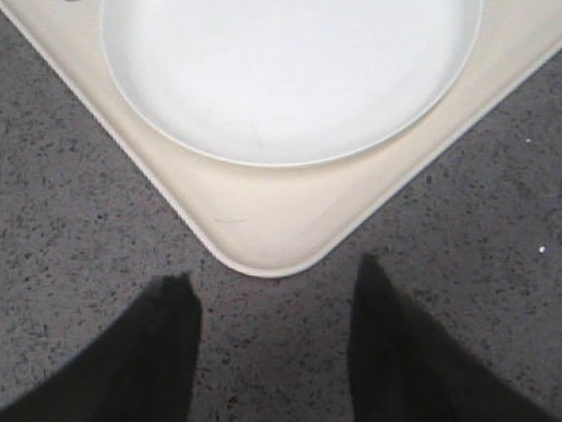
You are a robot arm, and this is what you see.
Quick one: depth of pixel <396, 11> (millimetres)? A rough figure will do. Approximately 340 mm.
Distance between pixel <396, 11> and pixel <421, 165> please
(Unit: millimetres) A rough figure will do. Approximately 86 mm.
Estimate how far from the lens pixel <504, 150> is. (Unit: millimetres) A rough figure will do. Somewhere near 309 mm.
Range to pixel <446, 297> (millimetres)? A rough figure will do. Somewhere near 289 mm.
